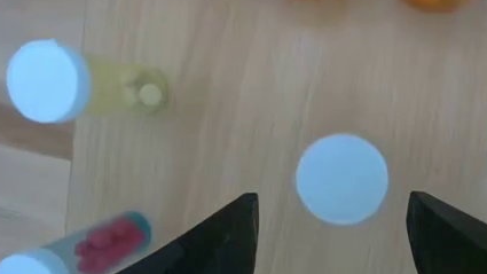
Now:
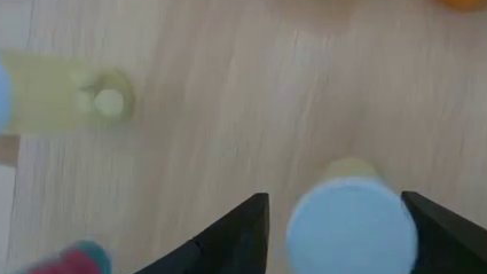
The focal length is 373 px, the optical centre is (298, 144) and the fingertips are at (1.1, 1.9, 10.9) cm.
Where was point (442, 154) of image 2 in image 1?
[419, 131]
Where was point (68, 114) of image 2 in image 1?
[116, 104]
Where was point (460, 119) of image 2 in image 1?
[432, 103]
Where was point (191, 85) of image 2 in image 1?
[216, 79]
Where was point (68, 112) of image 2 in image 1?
[116, 103]
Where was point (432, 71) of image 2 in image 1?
[409, 62]
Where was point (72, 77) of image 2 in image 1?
[120, 74]
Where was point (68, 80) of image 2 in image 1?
[116, 77]
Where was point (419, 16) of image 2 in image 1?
[398, 18]
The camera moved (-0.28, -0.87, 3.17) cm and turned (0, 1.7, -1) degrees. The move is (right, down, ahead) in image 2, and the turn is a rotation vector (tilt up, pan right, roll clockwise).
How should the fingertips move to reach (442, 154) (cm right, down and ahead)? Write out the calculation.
In image 1: (419, 131)
Lens distortion: small
With the camera's turn undone = (419, 131) rotated by (0, -1.7, 1) degrees = (407, 133)
Shift in x = 407 - 442 = -35 px
Pixels from centre = 407 - 298 = 109 px
Depth = (focal length × move right - pixels from centre × move ahead) / shift = (373 × (-0.28) - 109 × 3.17) / (-35) = (-104.44 - 345.53) / (-35) = -449.97 / (-35) = 12.9 cm
Right of the camera = (x - centre x) × depth / focal length = (442 - 298) × 12.9 / 373 = 5.0 cm
Down from the camera = (y - centre y) × depth / focal length = (154 - 144) × 12.9 / 373 = 0.3 cm
Offset = (right, down, depth) - fingertips = (5.0, 0.3, 12.9) - (1.1, 1.9, 10.9) = (3.9, -1.6, 2.0) cm
Would the fingertips close on that exact spot? no
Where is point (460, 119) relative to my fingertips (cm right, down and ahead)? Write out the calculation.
In image 1: (432, 103)
Lens distortion: small
With the camera's turn undone = (432, 103) rotated by (0, -1.7, 1) degrees = (420, 106)
Shift in x = 420 - 460 = -40 px
Pixels from centre = 420 - 298 = 122 px
Depth = (focal length × move right - pixels from centre × move ahead) / shift = (373 × (-0.28) - 122 × 3.17) / (-40) = (-104.44 - 386.74) / (-40) = -491.18 / (-40) = 12.3 cm
Right of the camera = (x - centre x) × depth / focal length = (460 - 298) × 12.3 / 373 = 5.3 cm
Down from the camera = (y - centre y) × depth / focal length = (119 - 144) × 12.3 / 373 = -0.8 cm
Offset = (right, down, depth) - fingertips = (5.3, -0.8, 12.3) - (1.1, 1.9, 10.9) = (4.2, -2.7, 1.4) cm
Would the fingertips close on that exact spot? no
